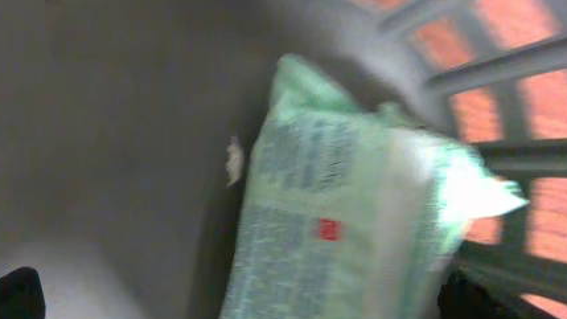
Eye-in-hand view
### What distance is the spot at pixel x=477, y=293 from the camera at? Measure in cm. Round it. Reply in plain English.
From where the picture was taken, the spot at pixel x=477, y=293 is about 8 centimeters away.

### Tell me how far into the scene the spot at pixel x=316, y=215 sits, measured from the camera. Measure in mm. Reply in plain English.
From where the picture was taken, the spot at pixel x=316, y=215 is about 117 millimeters away.

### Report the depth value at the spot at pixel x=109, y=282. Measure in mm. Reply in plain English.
In camera coordinates, the spot at pixel x=109, y=282 has a depth of 122 millimeters.

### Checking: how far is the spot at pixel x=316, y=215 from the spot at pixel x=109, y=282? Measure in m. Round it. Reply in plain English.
Measured in 3D, the distance from the spot at pixel x=316, y=215 to the spot at pixel x=109, y=282 is 0.06 meters.

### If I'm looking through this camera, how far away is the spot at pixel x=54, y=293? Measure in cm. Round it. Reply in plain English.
Looking through the camera, the spot at pixel x=54, y=293 is about 12 centimeters away.

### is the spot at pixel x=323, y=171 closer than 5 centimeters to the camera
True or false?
False

